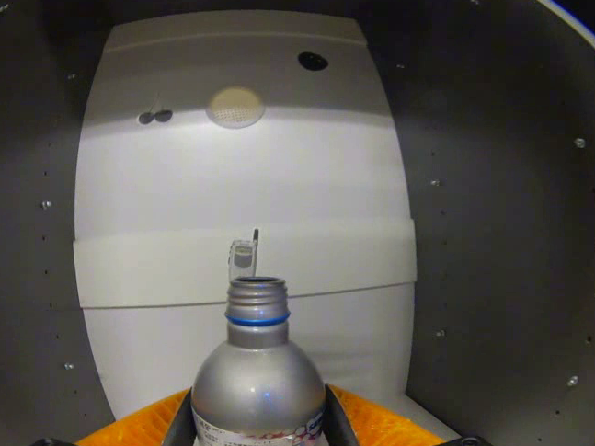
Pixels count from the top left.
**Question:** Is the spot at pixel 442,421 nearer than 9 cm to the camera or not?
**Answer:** no

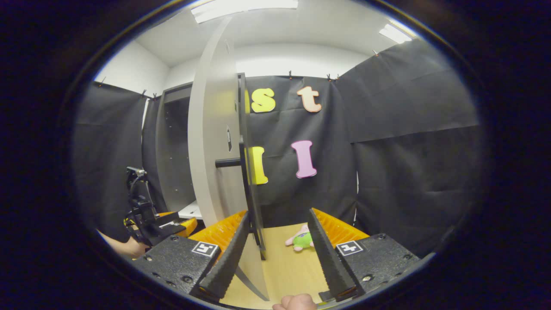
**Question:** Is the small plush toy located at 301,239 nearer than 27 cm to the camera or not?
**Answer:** no

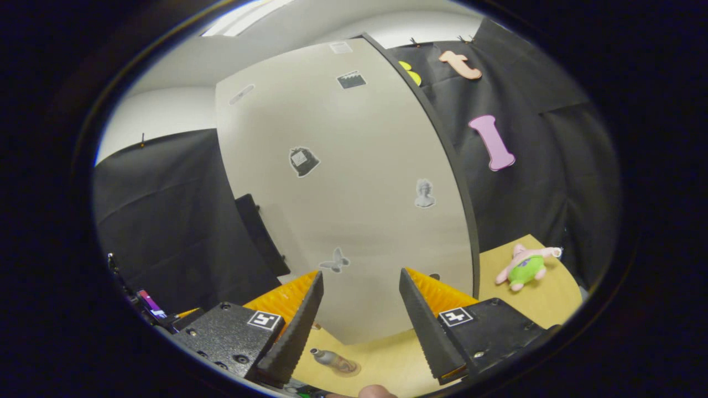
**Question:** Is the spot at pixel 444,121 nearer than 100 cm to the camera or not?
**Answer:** yes

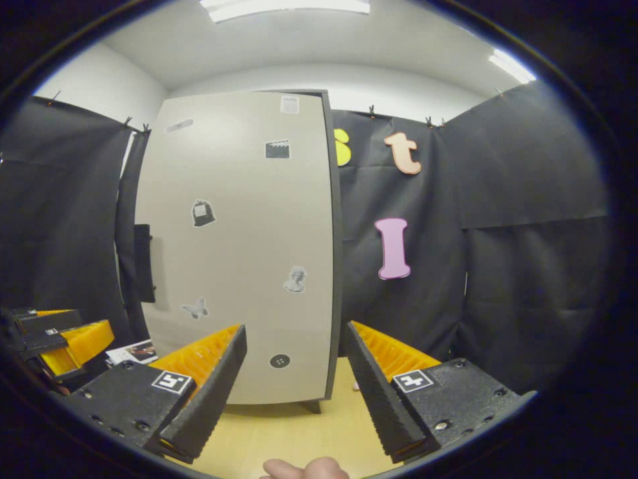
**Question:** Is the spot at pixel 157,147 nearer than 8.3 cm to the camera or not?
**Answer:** no

